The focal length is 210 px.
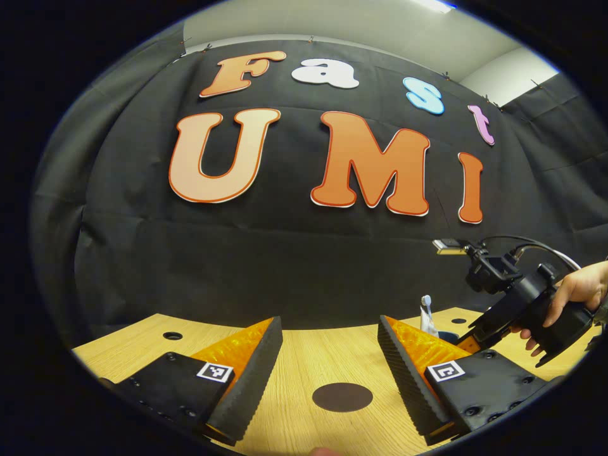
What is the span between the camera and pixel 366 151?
52.4cm

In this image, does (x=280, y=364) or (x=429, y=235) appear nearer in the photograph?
(x=280, y=364)

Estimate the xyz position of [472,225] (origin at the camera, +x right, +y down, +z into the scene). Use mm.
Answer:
(640, -19, 581)

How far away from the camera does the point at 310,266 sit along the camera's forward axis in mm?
527

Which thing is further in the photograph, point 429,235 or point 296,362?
point 429,235

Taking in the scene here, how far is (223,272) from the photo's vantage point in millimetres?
502

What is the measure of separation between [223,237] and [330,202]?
0.30 meters

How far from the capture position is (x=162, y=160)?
1.600 ft

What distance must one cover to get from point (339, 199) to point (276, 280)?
0.29 metres

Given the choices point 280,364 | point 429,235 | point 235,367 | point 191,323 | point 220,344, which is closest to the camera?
point 235,367

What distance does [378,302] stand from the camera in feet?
1.81

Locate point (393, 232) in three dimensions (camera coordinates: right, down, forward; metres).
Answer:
(0.262, 0.013, 0.552)

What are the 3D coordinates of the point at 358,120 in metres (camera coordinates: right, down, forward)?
(0.155, -0.377, 0.525)

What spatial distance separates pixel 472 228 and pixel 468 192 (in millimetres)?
159

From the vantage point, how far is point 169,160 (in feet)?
1.60

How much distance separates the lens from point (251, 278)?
1.677 feet

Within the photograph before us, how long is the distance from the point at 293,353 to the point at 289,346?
0.138ft

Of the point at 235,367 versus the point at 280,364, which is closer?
the point at 235,367

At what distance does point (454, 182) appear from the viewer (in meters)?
0.57

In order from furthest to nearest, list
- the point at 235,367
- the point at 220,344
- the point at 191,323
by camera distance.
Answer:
the point at 191,323 → the point at 220,344 → the point at 235,367

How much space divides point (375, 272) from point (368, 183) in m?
0.29

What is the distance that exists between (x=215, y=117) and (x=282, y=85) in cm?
25.4

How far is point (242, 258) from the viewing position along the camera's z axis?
50.6 cm
